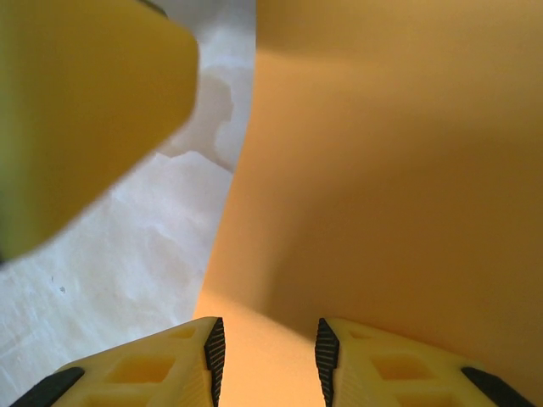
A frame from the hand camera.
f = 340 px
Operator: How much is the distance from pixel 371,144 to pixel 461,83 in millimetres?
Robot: Roughly 21 millimeters.
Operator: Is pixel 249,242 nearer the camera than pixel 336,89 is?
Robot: No.
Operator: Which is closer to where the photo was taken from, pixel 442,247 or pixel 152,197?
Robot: Pixel 442,247.
